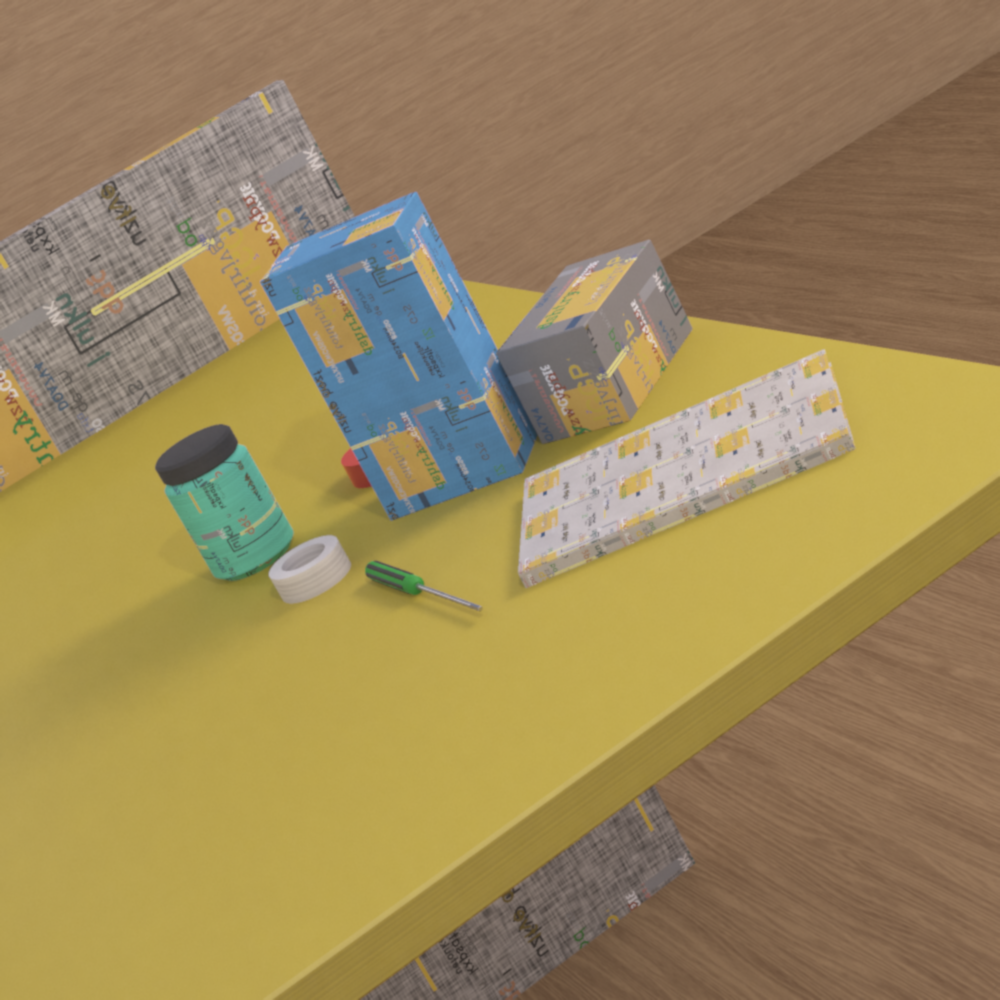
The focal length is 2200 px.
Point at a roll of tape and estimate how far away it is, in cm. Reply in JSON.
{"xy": [310, 569], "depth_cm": 141.3}
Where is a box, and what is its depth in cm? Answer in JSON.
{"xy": [595, 343], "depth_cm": 141.6}
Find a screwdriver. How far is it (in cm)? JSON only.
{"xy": [408, 582], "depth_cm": 133.5}
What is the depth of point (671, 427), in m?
1.36
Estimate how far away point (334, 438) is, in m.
1.70
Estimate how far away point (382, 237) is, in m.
1.38
